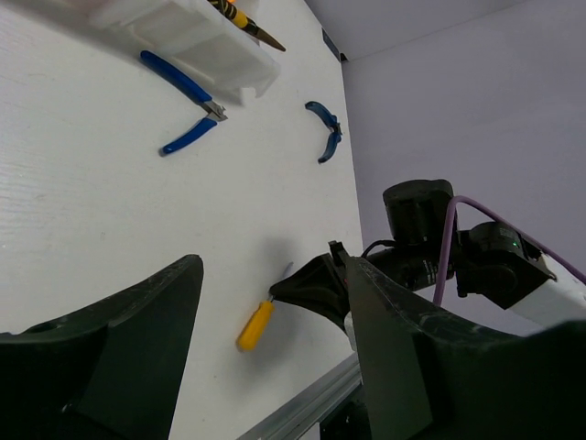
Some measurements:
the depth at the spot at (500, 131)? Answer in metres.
Maybe 0.772 metres.
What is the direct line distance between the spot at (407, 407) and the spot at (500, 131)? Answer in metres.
Looks like 0.857 metres.
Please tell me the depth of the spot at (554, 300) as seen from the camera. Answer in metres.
0.356 metres or so.
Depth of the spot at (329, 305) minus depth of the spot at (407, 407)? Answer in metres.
Close to 0.325 metres.
